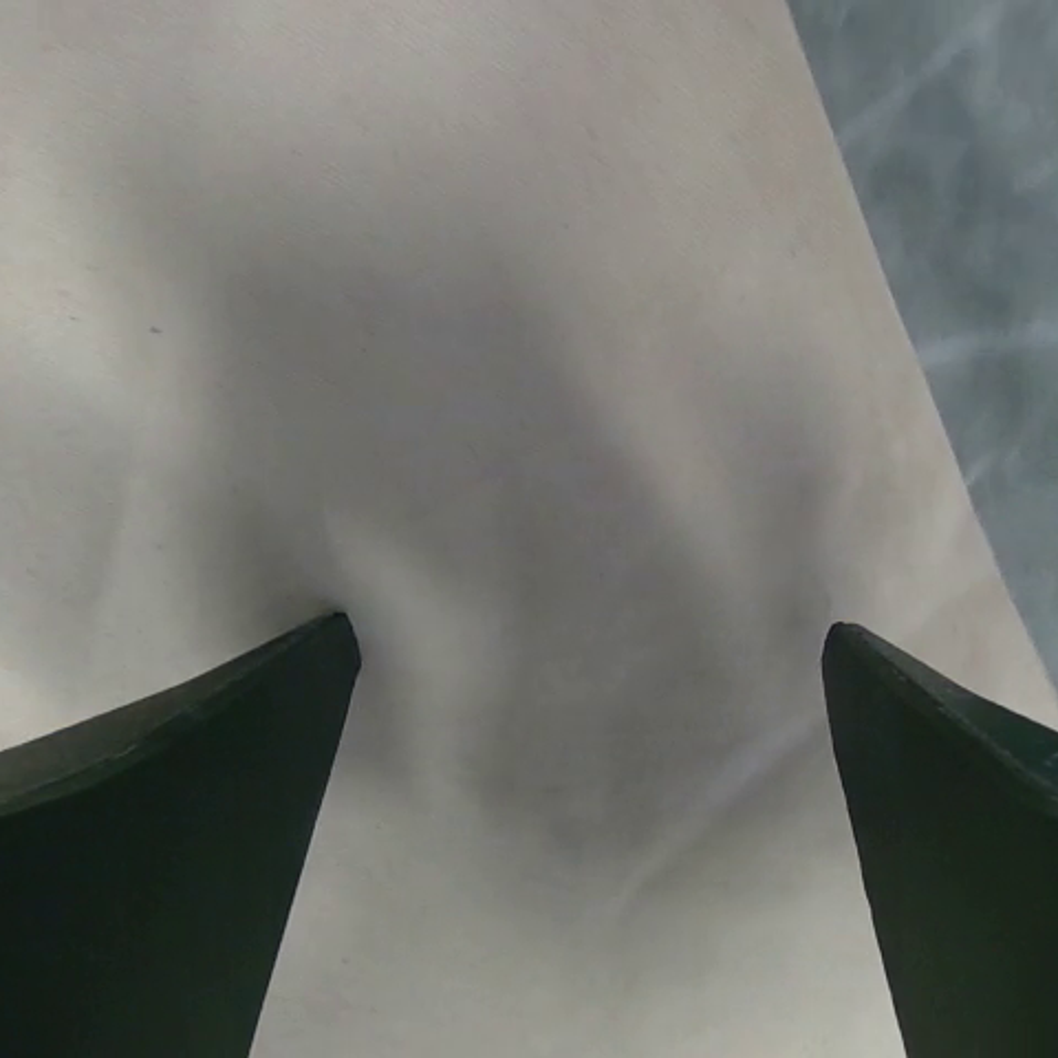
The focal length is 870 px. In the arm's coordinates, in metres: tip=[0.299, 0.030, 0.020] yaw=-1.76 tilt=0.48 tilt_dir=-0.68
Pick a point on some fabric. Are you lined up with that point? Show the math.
Fabric: at (468, 325)
Spot straight below the gripper: (571, 601)
Error right in the image ≈ -0.015 m
Error up in the image ≈ 0.052 m
Image right, in the arm's axes = (cos(yaw), sin(yaw)) = (cos(-1.76), sin(-1.76)) = (-0.188, -0.982)
Image up, in the arm's axes = (-sin(yaw), cos(yaw)) = (0.982, -0.188)
Move = error right × image right + error up × image up = -0.015 × (-0.188, -0.982) + 0.052 × (0.982, -0.188) = (0.054, 0.005) m
Target = tip + move = (0.299, 0.030) + (0.054, 0.005) = (0.353, 0.035) m
Distance to move = √(0.054² + 0.005²) = 0.054 m
Lined up (within 0.02 m)? 0.054 ≥ 0.02, so no
